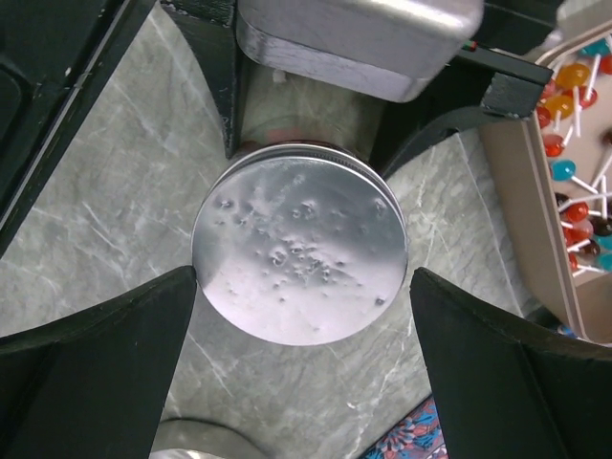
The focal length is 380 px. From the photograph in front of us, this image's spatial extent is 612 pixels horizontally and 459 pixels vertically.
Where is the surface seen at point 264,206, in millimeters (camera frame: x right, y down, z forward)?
(-17, -8, 134)

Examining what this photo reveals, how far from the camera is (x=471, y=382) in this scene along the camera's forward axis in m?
0.091

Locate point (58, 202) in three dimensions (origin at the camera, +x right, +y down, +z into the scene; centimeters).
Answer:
(-16.1, -1.6, 23.5)

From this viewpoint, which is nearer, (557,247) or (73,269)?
(557,247)

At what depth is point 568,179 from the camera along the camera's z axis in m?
0.233

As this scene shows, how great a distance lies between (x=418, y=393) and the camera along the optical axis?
1.035ft

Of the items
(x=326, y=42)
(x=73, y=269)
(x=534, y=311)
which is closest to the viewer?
(x=326, y=42)

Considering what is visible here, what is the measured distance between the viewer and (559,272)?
214mm

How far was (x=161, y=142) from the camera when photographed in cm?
22.4

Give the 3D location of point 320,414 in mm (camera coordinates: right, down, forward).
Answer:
(6, 159, 318)

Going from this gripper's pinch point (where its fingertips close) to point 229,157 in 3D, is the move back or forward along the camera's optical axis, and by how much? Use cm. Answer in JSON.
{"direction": "forward", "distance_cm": 7.3}

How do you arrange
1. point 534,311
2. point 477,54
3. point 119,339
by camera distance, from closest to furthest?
point 119,339 → point 477,54 → point 534,311

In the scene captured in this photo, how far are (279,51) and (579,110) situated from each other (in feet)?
0.733

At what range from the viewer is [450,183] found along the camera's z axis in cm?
24.5

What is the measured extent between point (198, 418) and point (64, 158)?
0.226 m

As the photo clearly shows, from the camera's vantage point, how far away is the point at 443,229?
258 mm

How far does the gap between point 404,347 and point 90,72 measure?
0.281 meters

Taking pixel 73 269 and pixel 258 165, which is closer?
pixel 258 165

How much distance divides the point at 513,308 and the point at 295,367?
17.5cm

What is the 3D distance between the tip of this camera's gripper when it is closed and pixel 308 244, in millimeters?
16

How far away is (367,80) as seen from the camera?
0.077 m

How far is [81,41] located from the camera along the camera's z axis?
0.659ft

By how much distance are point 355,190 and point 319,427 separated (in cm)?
26.9

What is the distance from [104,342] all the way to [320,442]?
0.983 feet

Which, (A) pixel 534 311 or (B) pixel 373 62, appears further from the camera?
(A) pixel 534 311

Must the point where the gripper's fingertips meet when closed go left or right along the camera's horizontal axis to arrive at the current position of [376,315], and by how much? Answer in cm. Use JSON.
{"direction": "right", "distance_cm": 3.1}

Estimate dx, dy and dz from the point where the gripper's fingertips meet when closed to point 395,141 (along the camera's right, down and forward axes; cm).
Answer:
(4.8, -6.3, 4.6)
